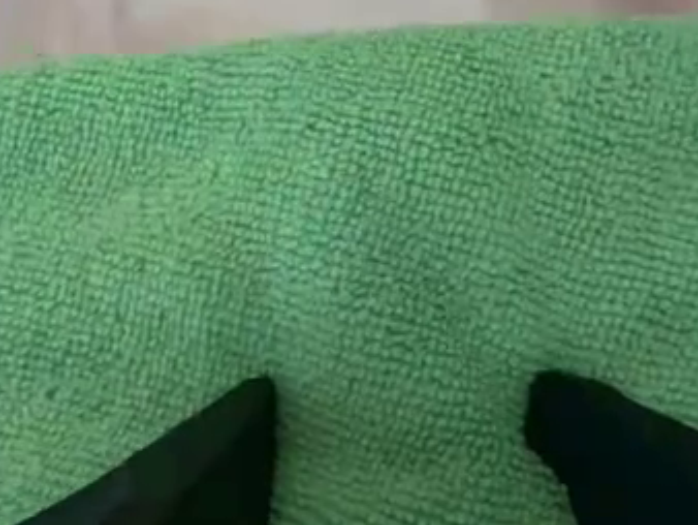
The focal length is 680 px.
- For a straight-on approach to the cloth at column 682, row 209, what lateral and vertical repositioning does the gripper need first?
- 3.8 cm right and 3.3 cm up, roughly.
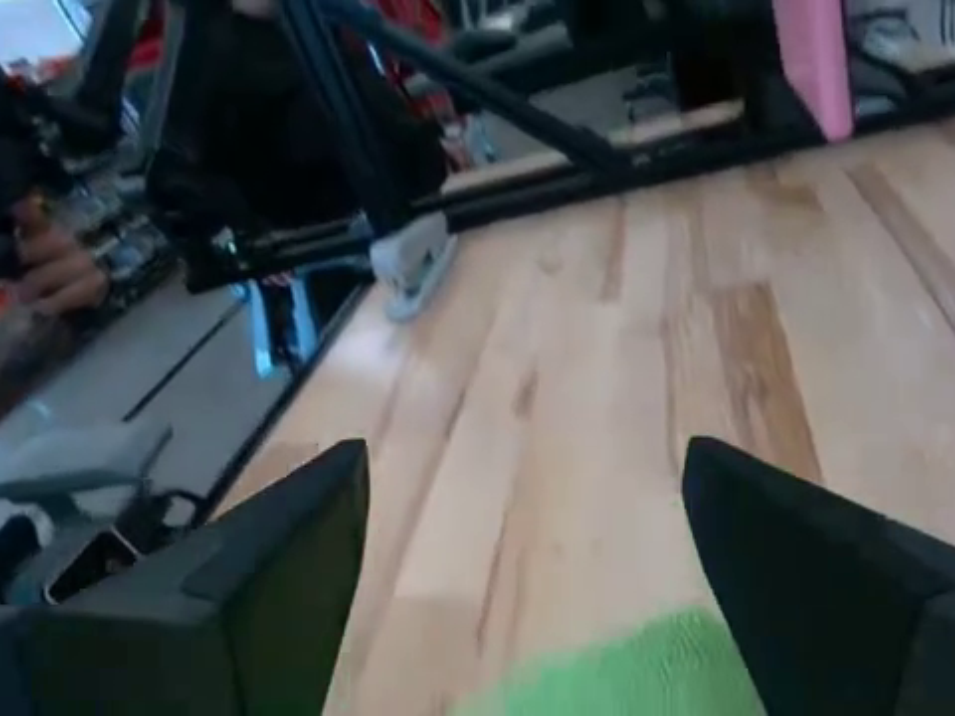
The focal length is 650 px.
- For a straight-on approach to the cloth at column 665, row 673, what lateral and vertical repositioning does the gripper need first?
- 5.4 cm right and 11.7 cm down, roughly.
